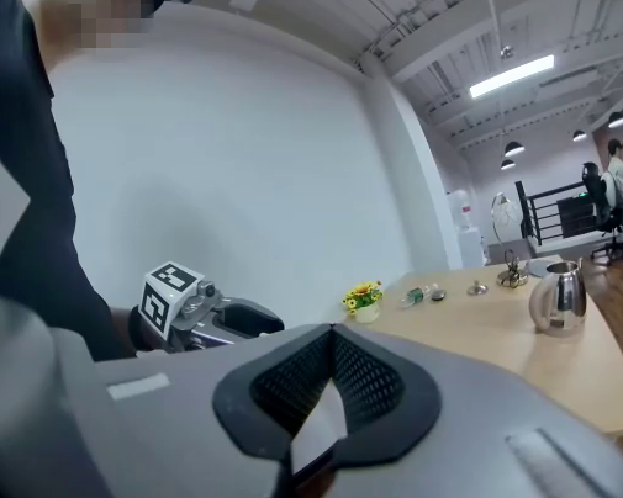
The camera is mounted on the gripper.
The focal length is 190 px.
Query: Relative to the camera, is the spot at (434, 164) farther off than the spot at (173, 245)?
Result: Yes
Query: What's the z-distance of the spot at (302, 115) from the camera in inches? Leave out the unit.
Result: 37.5
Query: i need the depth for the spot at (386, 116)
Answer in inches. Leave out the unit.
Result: 53.1
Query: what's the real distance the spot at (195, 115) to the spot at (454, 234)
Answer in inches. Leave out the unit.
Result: 84.7
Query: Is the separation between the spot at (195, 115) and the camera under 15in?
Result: No
